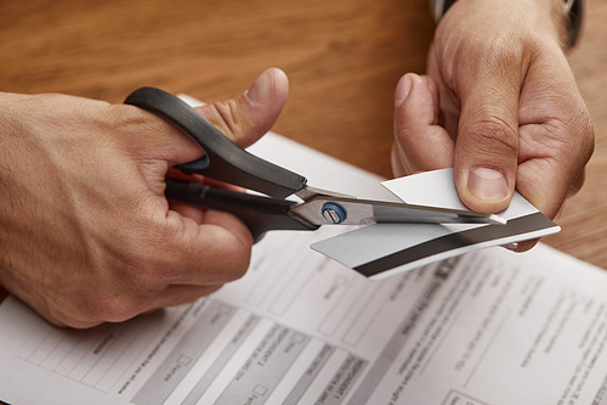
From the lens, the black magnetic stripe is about 40cm away.
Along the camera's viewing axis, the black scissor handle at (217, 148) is 45cm out.
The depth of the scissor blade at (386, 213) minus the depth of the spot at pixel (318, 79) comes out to -16cm.
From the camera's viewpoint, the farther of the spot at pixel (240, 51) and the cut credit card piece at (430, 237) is the spot at pixel (240, 51).
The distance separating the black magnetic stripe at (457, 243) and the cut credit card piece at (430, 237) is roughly 1cm.
